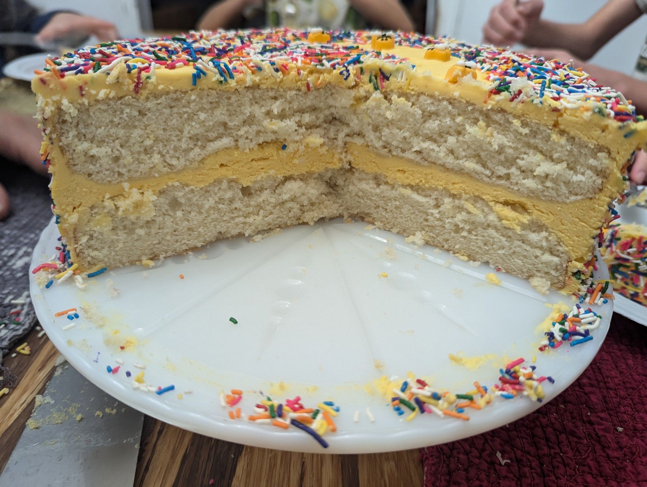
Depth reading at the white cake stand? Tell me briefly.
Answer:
Somewhere near 22.4 cm.
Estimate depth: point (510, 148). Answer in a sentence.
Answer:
Point (510, 148) sits about 24.8 cm away.
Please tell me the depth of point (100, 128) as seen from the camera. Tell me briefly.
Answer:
23.9 cm from the camera.
